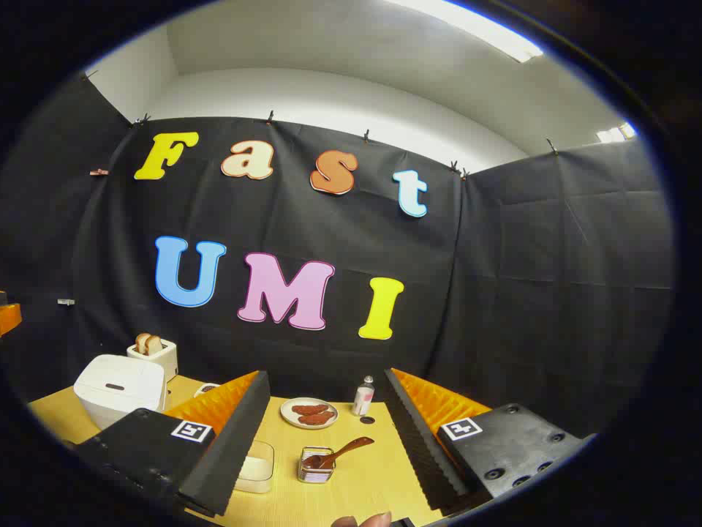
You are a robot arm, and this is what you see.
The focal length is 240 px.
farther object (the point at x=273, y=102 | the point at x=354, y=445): point at x=273, y=102
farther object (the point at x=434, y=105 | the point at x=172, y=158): point at x=434, y=105
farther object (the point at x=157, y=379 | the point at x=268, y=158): point at x=268, y=158
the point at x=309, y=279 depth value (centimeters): 94.2
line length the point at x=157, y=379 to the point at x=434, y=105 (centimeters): 263.0
